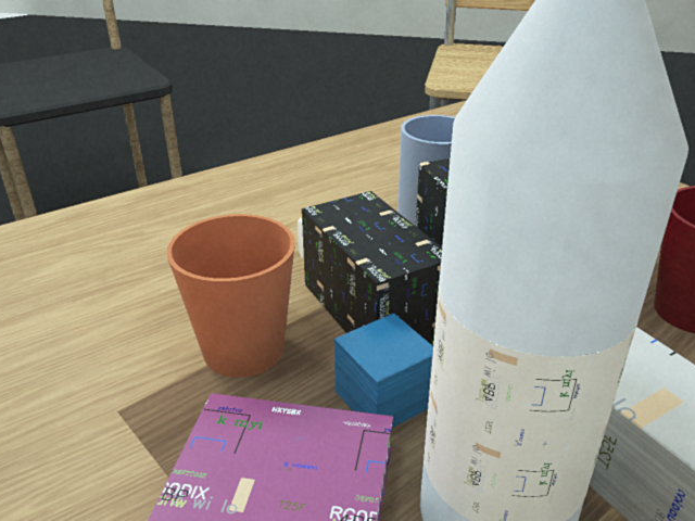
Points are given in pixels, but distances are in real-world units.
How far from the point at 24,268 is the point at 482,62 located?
152.1 centimetres

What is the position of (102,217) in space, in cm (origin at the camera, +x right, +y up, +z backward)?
(-24.6, 4.3, -67.4)

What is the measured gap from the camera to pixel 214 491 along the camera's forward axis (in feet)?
1.192

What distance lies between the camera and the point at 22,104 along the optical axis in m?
1.570

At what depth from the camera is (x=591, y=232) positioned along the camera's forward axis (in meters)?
0.233

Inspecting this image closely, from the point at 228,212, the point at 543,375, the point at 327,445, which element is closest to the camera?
the point at 543,375

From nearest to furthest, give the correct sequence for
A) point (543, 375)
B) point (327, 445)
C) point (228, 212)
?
point (543, 375)
point (327, 445)
point (228, 212)

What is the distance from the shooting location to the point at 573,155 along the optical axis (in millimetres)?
222

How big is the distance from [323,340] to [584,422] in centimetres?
25.4

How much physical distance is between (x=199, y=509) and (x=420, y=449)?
0.143 m

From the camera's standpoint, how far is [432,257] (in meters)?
0.470

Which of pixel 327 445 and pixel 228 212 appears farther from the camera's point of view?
pixel 228 212

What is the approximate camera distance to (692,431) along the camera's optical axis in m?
0.345

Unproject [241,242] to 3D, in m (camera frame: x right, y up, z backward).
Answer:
(-0.078, 0.013, -0.495)

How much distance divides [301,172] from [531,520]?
0.514 metres

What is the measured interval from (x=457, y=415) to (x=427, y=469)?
0.212ft

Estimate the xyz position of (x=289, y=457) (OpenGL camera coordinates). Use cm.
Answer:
(-3.3, -11.3, -38.2)

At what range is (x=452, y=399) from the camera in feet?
1.006

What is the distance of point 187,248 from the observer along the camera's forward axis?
472mm

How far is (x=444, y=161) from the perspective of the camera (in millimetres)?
536

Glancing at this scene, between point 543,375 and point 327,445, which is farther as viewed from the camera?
point 327,445

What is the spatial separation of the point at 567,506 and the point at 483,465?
5.4 cm
